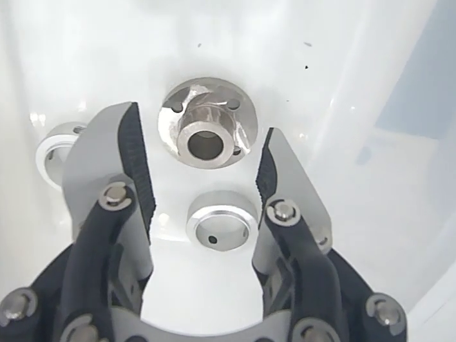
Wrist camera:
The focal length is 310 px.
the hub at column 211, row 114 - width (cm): 5
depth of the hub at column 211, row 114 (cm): 15
